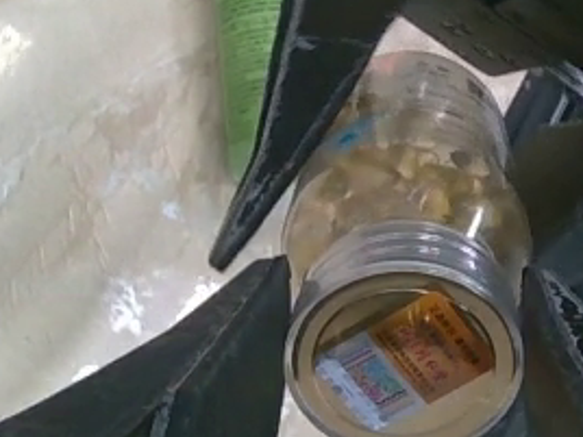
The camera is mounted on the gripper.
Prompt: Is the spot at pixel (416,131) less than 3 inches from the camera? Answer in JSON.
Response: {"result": false}

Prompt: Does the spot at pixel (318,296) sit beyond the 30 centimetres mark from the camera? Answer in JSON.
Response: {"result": false}

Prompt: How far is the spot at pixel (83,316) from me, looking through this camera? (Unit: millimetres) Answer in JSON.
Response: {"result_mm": 363}

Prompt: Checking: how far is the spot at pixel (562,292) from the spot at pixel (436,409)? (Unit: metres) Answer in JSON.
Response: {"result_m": 0.033}

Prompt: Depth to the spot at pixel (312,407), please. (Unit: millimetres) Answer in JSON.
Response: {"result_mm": 148}

